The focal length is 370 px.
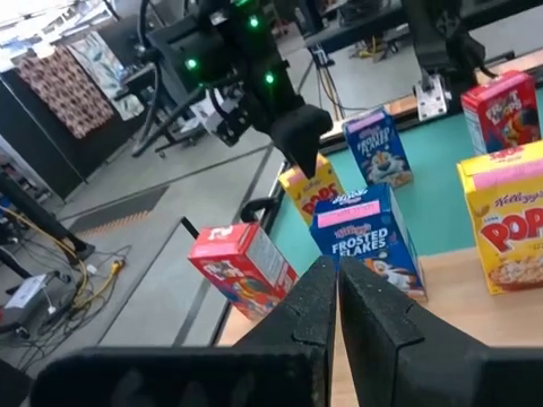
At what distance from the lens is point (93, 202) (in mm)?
4563

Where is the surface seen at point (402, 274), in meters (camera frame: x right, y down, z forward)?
(0.119, 0.064, 0.323)

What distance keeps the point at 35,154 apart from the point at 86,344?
3.528m

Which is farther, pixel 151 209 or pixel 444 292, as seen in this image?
pixel 151 209

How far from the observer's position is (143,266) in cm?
272.5

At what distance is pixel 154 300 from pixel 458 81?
214.3cm

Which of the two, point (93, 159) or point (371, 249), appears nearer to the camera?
point (371, 249)

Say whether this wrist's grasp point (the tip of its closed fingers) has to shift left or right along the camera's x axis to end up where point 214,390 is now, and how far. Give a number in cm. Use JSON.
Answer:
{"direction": "left", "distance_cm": 2.5}

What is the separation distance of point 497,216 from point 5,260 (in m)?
3.642

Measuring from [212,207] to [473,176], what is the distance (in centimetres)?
272.6

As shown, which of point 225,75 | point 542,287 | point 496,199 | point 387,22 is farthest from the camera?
point 387,22

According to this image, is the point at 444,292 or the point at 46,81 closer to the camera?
the point at 444,292

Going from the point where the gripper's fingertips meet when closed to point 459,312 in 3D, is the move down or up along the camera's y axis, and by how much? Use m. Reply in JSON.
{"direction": "down", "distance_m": 0.079}

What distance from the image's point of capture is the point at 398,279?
0.327 meters

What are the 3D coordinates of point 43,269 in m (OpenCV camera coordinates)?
(-1.993, 0.584, 3.374)

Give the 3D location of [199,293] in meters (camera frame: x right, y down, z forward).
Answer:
(-0.405, 0.515, 2.132)

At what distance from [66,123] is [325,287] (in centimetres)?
589.9

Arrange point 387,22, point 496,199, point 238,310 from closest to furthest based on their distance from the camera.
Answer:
point 496,199 < point 238,310 < point 387,22

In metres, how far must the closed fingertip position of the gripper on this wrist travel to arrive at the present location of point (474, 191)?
0.195

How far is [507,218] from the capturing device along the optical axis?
25.8 centimetres

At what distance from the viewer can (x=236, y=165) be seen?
10.922 ft

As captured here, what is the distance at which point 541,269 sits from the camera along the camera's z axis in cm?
28.0

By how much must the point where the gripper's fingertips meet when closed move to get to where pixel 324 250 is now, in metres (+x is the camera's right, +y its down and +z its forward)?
(0.028, 0.022, 0.215)

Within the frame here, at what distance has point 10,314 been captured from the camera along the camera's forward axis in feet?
9.356

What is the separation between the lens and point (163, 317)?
2.122m

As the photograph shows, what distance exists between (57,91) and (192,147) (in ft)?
7.292

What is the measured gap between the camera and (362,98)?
9.836 ft
